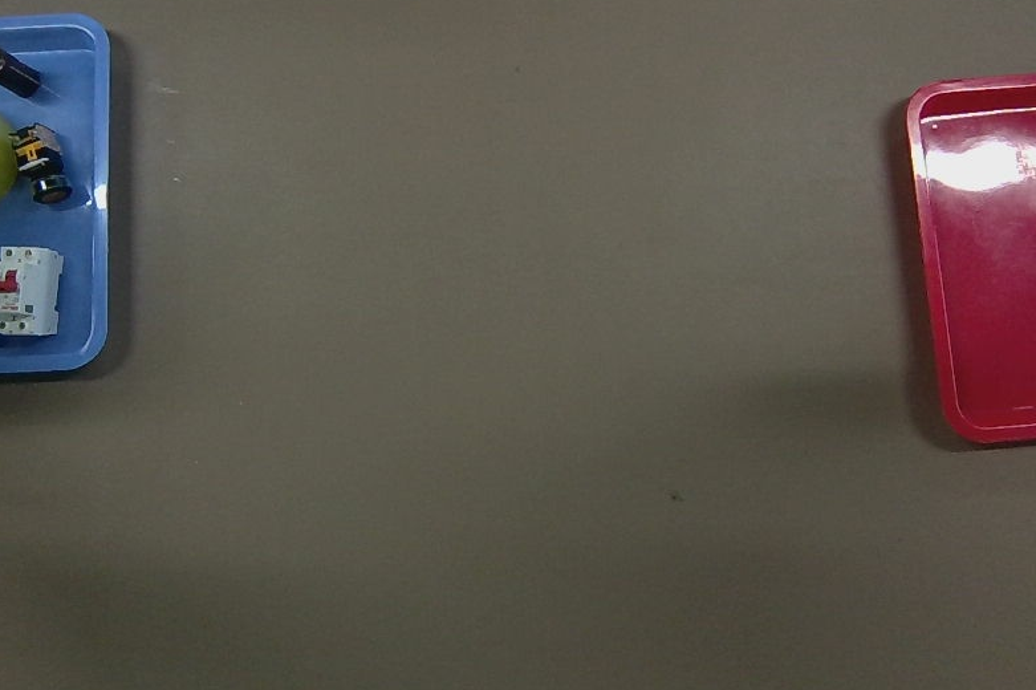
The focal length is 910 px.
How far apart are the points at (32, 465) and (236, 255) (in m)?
0.264
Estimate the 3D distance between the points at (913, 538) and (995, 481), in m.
0.094
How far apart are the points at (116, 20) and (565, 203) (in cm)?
47.1
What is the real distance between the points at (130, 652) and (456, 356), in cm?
39.3
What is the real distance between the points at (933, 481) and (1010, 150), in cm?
32.1
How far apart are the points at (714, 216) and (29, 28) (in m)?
0.668
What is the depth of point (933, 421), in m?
0.841
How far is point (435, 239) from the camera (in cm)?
85.4
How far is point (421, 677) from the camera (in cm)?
81.6
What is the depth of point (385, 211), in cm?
86.3
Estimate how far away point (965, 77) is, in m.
0.873
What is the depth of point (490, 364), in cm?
84.7
